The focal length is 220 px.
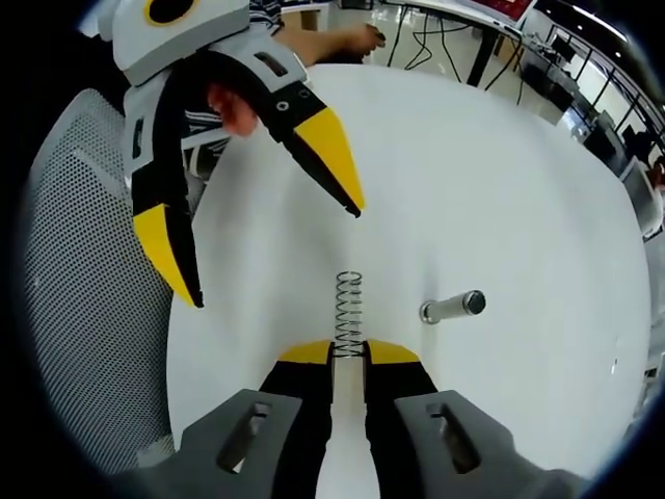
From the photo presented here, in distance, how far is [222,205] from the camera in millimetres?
172

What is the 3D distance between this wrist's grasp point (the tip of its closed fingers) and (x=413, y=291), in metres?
0.057

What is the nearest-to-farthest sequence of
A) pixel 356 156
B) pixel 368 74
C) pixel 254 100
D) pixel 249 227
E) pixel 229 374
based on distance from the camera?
1. pixel 254 100
2. pixel 229 374
3. pixel 249 227
4. pixel 356 156
5. pixel 368 74

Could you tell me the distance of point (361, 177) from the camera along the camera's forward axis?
0.179 metres

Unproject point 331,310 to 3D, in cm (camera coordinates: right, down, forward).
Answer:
(-0.6, 4.2, 13.9)

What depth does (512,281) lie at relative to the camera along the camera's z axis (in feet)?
0.467

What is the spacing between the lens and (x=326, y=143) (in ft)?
0.283

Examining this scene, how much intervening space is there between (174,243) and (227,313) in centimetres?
8.1

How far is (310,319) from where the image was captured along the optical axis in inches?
5.40

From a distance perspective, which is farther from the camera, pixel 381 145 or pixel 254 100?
pixel 381 145

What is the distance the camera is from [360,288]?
5.68 inches

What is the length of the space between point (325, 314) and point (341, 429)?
3.26 inches

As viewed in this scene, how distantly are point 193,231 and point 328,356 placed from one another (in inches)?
6.19

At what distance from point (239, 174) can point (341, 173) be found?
0.140m

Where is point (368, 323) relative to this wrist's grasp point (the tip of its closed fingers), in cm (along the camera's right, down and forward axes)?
(1.4, -1.2, 1.0)

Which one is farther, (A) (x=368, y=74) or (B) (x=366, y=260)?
(A) (x=368, y=74)

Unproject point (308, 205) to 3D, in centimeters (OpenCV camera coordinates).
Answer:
(-2.6, -3.2, 16.9)

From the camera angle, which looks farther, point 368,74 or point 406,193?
point 368,74

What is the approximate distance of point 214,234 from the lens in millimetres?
161

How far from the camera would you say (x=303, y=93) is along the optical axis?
0.084m

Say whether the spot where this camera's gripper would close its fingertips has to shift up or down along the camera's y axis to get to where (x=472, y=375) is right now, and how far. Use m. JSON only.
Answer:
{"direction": "down", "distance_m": 0.032}

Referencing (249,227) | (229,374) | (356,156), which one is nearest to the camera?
(229,374)

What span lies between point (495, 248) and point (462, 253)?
0.117 feet

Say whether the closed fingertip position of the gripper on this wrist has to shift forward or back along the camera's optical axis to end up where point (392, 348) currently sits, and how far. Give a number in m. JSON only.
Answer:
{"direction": "back", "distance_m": 0.028}

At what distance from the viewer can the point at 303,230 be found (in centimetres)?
16.1

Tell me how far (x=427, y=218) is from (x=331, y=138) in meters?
0.108

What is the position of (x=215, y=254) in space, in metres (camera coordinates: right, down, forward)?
(-0.099, 0.006, 0.155)
